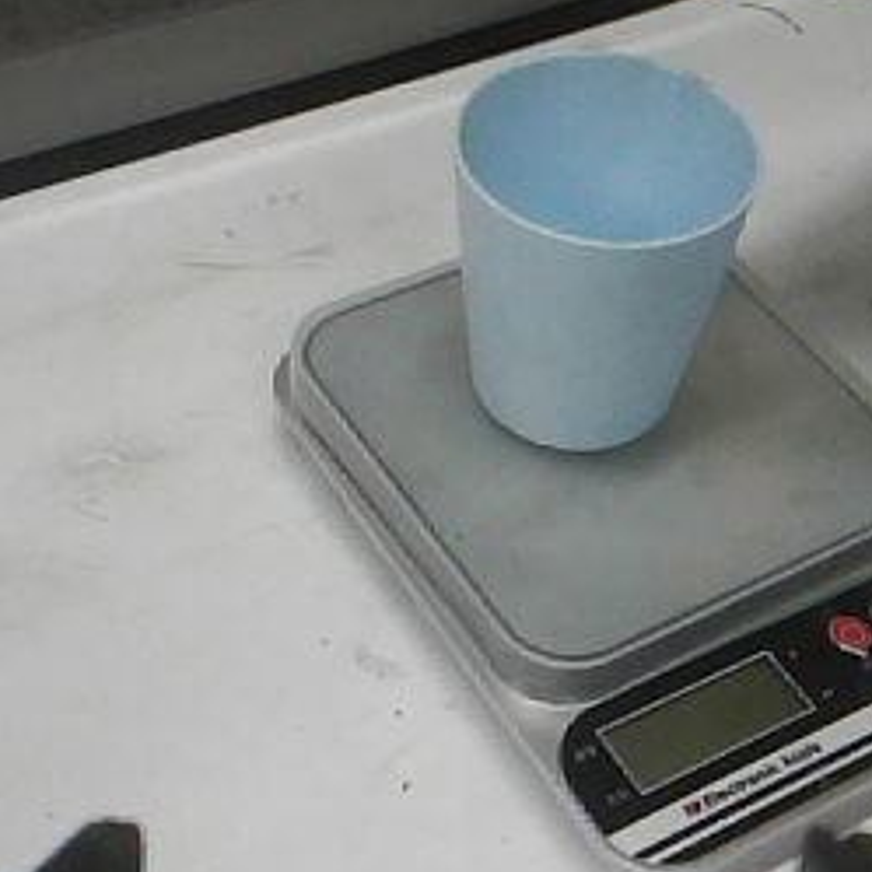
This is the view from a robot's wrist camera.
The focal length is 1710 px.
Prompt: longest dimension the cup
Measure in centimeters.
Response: 10.0 cm

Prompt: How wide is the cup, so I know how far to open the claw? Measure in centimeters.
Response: 6.4 cm

